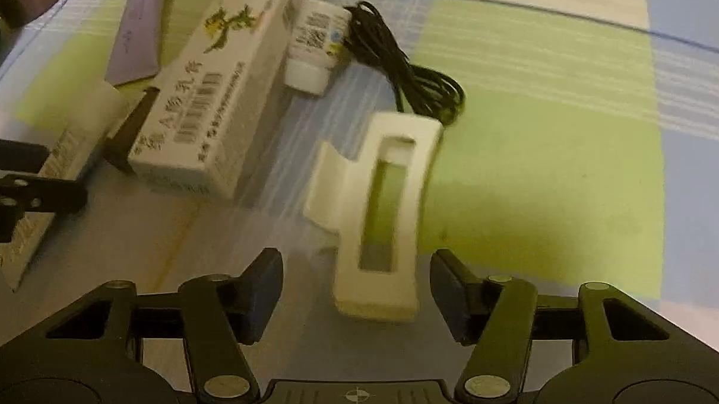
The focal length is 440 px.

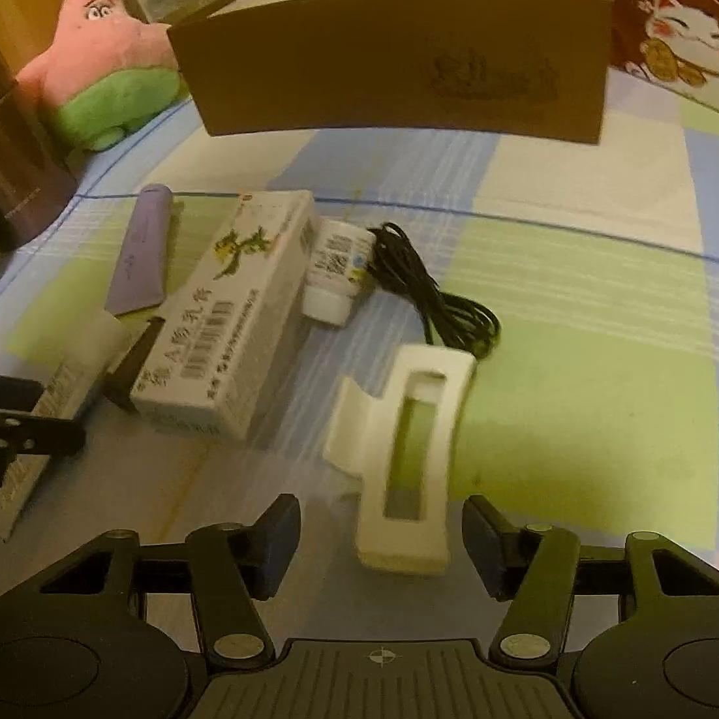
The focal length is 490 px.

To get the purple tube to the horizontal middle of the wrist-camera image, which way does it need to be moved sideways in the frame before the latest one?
right

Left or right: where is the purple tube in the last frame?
left

